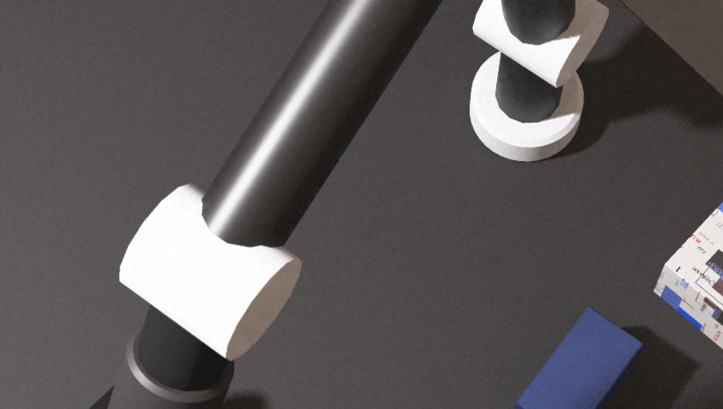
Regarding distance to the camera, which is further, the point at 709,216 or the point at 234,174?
the point at 709,216

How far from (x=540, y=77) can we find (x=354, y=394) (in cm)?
26.6

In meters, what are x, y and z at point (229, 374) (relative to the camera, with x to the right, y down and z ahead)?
(-0.072, 0.093, 1.034)

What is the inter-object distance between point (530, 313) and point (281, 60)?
0.281m

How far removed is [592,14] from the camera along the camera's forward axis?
128.1 centimetres

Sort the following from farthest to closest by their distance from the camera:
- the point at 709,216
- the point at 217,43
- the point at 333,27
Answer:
the point at 217,43, the point at 709,216, the point at 333,27

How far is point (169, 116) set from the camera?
4.779 feet

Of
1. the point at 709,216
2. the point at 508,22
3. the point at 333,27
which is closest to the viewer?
the point at 333,27

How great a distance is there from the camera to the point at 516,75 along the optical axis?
134.7 centimetres

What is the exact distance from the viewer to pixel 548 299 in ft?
4.590

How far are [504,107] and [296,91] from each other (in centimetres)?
47.7

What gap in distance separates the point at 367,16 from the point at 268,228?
0.119 meters

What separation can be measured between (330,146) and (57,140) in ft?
1.762

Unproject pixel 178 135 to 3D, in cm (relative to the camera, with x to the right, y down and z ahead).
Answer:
(-14.1, -5.3, 145.0)

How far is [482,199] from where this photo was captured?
4.688 feet

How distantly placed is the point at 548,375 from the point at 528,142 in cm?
19.0

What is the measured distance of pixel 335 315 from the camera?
1.396 m

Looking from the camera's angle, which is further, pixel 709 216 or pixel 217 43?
pixel 217 43

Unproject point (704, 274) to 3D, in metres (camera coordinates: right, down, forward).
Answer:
(0.244, 0.050, 1.341)

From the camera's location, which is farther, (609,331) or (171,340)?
(609,331)

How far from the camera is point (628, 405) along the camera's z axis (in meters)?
1.369

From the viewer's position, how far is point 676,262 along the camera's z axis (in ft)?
4.411

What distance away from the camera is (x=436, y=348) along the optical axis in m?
1.386
